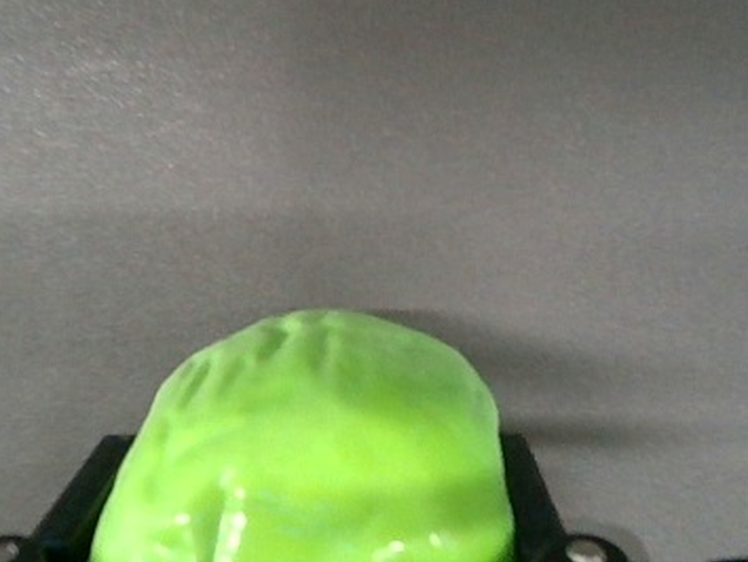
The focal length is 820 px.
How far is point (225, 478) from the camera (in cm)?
11.0
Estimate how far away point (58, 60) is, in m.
0.169
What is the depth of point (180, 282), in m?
0.169
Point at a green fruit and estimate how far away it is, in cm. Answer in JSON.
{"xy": [305, 537], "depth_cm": 10.6}
